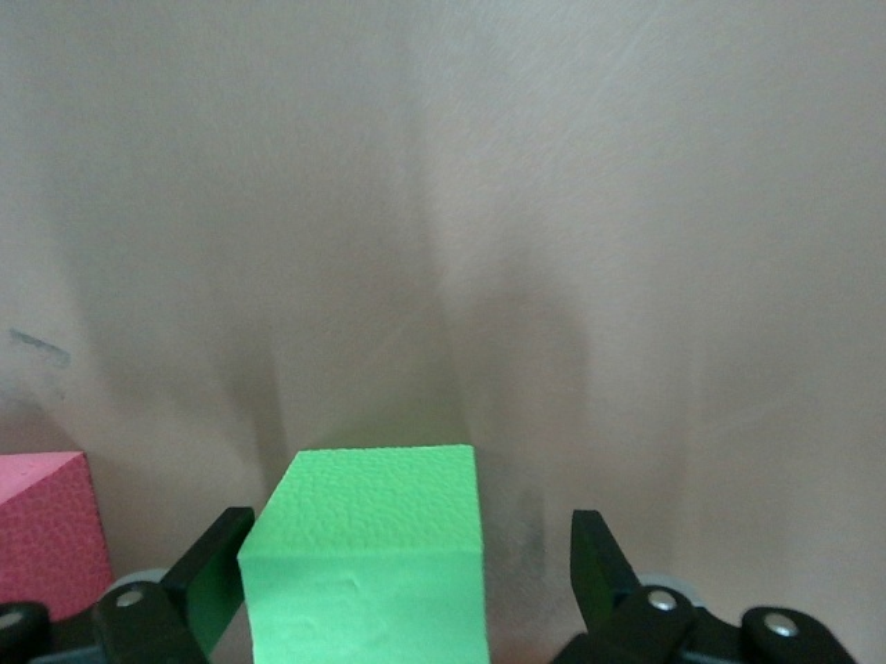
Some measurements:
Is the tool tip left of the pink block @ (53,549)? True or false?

False

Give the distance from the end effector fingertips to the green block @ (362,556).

43 mm

